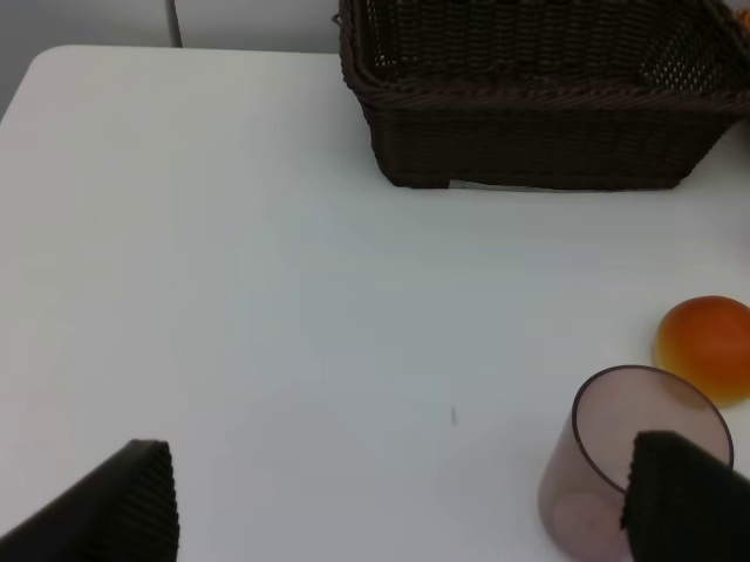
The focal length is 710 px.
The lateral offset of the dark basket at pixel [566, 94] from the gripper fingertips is 120 mm to the right.
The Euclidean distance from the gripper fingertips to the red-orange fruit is 334 mm.
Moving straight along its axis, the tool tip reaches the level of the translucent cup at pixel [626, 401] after 186 mm.
